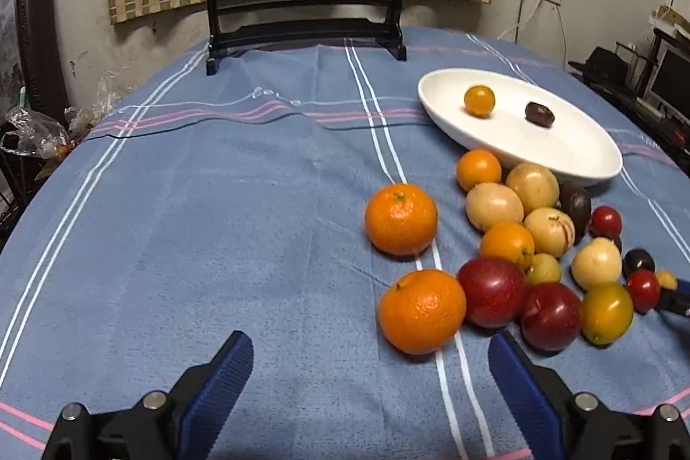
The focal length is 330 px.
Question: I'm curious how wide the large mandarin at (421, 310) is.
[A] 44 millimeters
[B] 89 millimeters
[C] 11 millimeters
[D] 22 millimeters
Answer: A

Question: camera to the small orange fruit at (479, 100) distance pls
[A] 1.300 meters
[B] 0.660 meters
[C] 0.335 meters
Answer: C

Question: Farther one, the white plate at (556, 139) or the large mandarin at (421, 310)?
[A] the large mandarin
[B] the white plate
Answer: B

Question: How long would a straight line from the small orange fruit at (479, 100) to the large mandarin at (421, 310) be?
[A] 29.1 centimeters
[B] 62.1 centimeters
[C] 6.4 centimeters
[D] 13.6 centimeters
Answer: A

